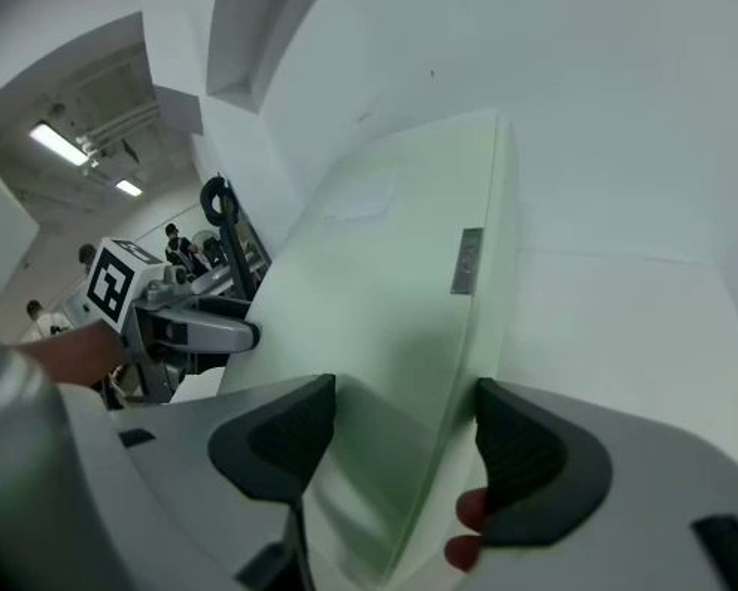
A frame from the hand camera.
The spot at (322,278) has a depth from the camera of 13.9cm.
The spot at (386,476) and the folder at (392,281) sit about 8.7cm from each other.
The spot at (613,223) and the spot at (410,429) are 31.8cm apart.
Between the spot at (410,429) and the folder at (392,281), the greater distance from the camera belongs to the folder at (392,281).
